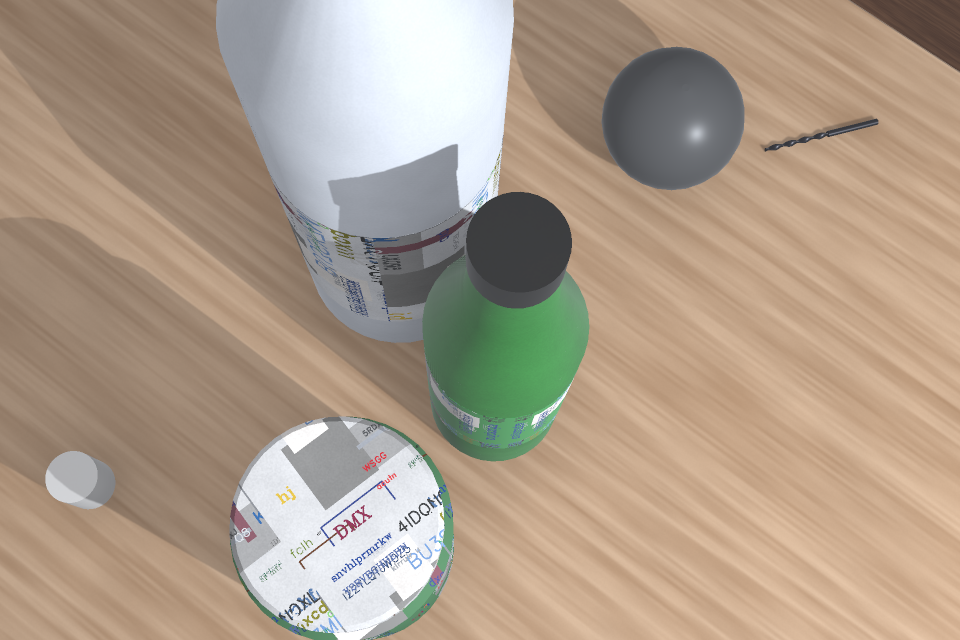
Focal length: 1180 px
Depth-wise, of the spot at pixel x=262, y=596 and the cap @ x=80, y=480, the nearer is the spot at pixel x=262, y=596.
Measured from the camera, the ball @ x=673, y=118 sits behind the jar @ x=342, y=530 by 0.11 metres.
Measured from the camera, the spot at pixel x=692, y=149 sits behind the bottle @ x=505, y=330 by 0.16 metres.
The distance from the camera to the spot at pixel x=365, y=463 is 0.42 metres.
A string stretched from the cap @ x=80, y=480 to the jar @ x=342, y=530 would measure 0.16 metres.
